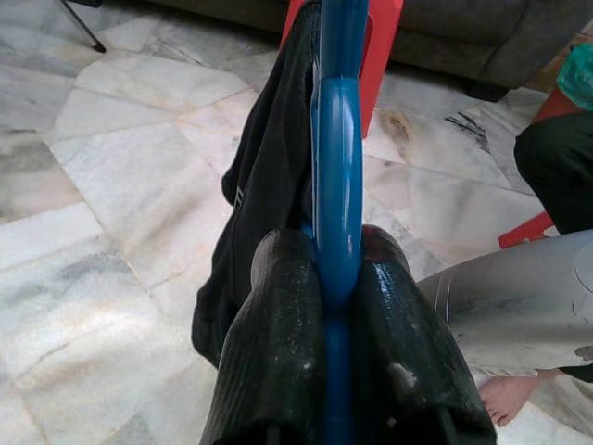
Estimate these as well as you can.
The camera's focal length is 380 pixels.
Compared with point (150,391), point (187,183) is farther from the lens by 29 cm.
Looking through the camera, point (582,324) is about 23 cm away.
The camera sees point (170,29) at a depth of 134 cm.
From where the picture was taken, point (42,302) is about 76 cm away.
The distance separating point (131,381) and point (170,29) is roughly 120 cm.
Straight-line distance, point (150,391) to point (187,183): 52 cm.
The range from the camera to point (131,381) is 71 cm.
